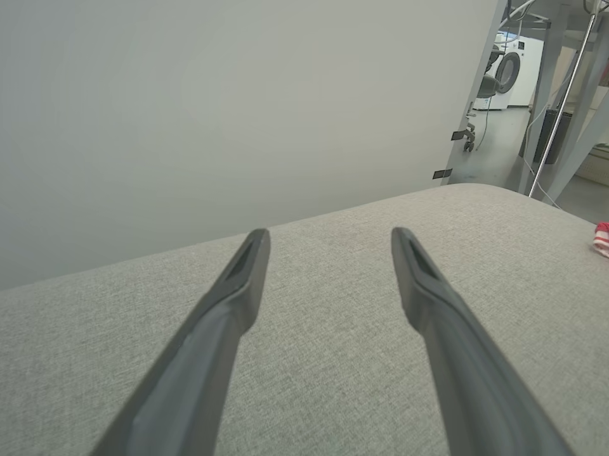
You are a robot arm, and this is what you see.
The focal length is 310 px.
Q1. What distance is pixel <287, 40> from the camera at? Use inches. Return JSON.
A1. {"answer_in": 16.6}

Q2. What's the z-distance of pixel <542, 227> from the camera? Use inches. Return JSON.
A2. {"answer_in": 14.6}

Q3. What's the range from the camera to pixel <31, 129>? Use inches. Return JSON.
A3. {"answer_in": 13.8}

